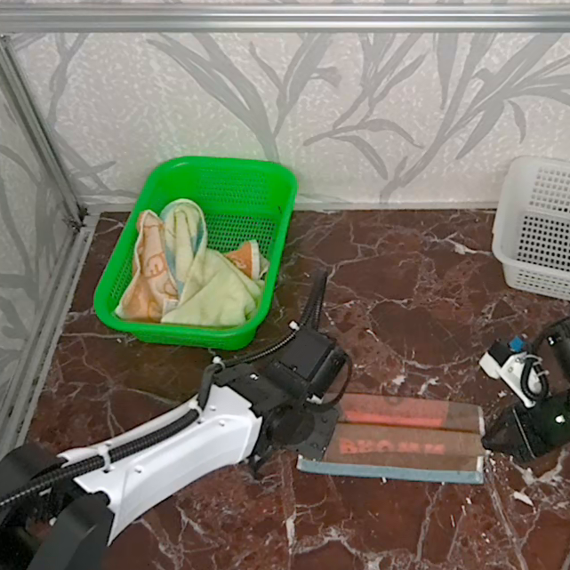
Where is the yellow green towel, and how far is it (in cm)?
(212, 289), 103.8 cm
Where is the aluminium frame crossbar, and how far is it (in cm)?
(351, 17), 96.7 cm
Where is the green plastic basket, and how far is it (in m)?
(196, 260), 1.066 m
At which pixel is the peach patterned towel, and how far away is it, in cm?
(151, 290), 103.4 cm
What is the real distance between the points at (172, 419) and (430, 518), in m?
0.460
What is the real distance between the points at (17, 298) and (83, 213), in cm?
23.0
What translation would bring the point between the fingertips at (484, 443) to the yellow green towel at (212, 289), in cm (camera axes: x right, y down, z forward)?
-39.7, -19.7, 17.4
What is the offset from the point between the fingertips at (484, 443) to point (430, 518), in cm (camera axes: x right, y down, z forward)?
-6.9, 10.4, 1.2
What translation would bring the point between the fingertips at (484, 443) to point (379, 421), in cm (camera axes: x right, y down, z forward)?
-13.6, -1.0, 8.3
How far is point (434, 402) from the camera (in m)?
0.979
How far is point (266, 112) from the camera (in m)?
1.123
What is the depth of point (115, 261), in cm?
105.1
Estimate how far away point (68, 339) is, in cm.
106.2
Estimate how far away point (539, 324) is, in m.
1.079
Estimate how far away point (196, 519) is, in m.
0.872
